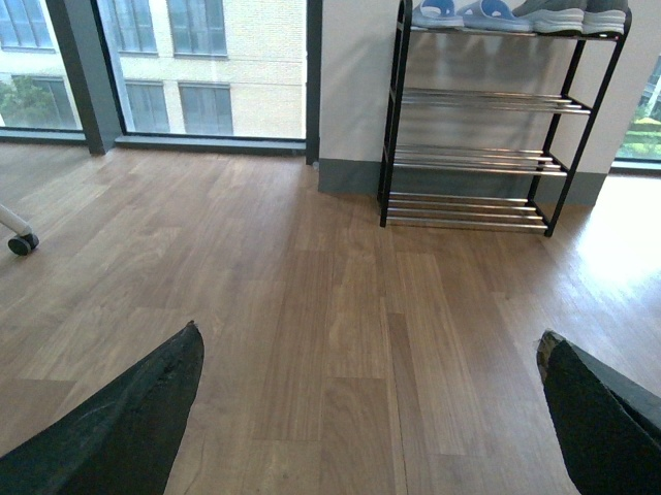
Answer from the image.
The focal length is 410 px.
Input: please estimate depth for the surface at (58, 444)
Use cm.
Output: ~6.3 cm.
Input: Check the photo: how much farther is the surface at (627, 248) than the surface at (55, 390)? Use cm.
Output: ~45.1 cm.
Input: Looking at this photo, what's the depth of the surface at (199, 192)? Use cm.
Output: ~134.9 cm.
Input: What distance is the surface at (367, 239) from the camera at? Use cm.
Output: ~111.3 cm.
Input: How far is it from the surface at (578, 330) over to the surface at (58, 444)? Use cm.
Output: ~94.4 cm.
